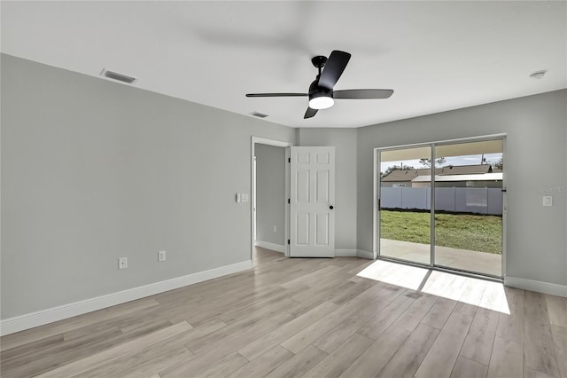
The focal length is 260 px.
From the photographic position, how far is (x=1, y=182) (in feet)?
7.53

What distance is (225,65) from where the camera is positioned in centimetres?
253

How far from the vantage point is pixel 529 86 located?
301cm

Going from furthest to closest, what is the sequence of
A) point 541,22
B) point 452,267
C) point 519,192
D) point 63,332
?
point 452,267, point 519,192, point 63,332, point 541,22

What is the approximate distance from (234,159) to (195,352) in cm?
270

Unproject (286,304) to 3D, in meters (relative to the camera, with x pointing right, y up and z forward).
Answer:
(0.04, -1.32, 2.94)

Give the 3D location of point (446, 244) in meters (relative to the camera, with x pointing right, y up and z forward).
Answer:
(2.68, -0.91, 4.21)

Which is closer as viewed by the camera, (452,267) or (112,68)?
(112,68)

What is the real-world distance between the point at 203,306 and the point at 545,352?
3.13m

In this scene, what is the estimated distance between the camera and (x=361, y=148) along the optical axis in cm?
500

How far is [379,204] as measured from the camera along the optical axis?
16.1ft

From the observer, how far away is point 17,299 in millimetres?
2357

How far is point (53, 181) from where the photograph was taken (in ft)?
8.34

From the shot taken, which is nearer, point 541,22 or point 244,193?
point 541,22

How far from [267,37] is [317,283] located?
3.02 metres

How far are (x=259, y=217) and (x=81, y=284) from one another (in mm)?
3523

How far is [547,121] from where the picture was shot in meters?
3.23

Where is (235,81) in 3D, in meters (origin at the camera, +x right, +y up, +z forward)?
(-0.54, 1.21, 2.89)

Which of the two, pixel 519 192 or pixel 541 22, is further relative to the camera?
pixel 519 192

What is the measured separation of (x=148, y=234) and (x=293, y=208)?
259 cm

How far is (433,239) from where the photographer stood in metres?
4.25

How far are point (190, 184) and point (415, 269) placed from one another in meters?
3.77

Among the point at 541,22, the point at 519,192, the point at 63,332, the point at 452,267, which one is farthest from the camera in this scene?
the point at 452,267
